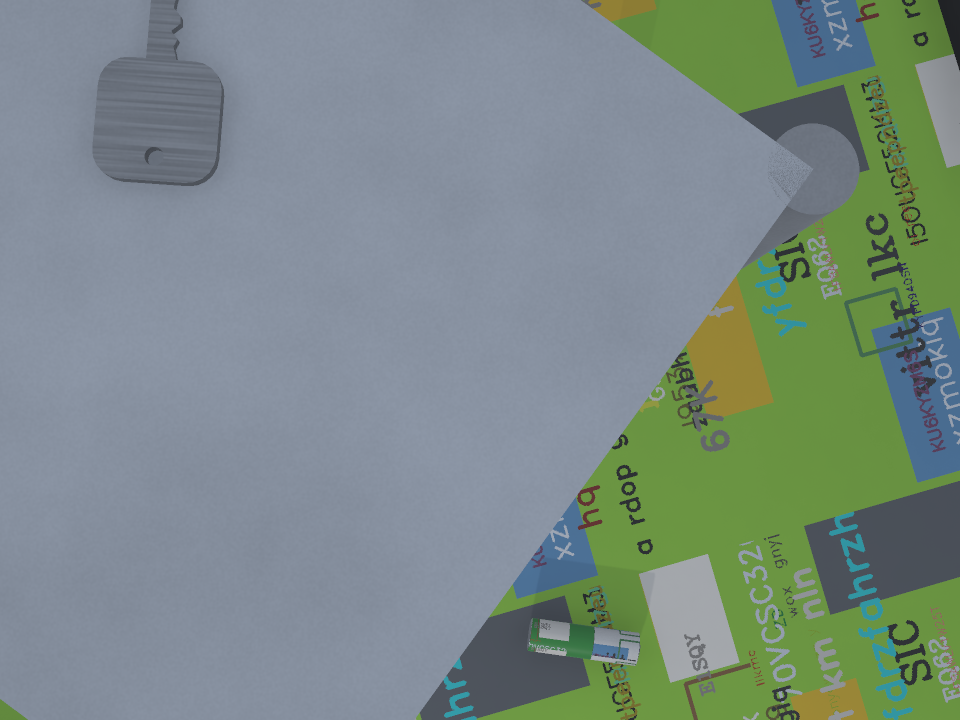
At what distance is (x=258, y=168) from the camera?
0.29 metres

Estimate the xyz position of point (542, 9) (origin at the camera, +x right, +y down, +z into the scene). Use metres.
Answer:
(0.014, -0.076, 0.297)

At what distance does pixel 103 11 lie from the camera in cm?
29.5

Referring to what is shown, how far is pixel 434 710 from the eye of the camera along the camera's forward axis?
2.901 feet

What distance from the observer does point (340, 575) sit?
0.944 feet

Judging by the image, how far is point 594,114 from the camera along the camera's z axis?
29.6 cm

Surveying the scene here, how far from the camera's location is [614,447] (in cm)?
89.8

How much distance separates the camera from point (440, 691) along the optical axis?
88.5 cm

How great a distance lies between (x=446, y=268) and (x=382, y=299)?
0.01 m

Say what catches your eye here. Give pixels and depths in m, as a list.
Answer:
- key [159,111]: 0.290 m

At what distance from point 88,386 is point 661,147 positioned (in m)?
0.13

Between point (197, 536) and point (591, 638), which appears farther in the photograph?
point (591, 638)

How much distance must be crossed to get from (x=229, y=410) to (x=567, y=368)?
0.07 meters

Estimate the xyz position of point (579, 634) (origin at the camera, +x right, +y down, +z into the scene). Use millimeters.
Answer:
(63, 174, 870)

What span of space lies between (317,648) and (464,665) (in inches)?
24.26

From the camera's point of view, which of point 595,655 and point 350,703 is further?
point 595,655

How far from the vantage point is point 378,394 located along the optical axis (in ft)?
0.95

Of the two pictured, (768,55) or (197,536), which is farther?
(768,55)
